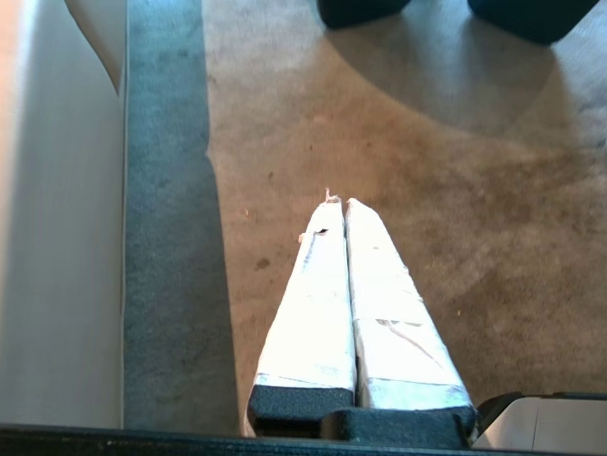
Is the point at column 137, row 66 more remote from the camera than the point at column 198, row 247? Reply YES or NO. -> YES
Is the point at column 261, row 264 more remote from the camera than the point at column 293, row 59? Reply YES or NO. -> NO
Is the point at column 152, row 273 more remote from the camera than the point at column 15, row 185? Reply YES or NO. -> YES
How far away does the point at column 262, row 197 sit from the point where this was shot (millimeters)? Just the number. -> 815
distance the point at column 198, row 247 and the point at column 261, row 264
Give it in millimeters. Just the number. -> 124
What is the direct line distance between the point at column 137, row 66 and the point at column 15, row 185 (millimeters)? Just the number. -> 703
